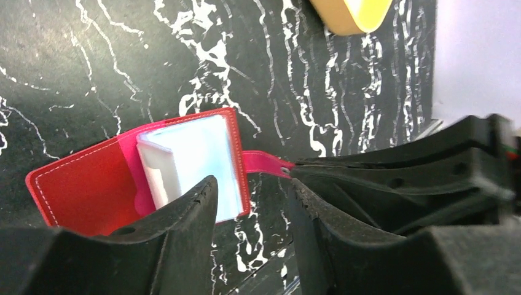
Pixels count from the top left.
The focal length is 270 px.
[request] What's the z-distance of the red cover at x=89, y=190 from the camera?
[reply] 7.2 inches.
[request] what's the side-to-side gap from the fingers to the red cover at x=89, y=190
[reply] Left: 4.4 inches.
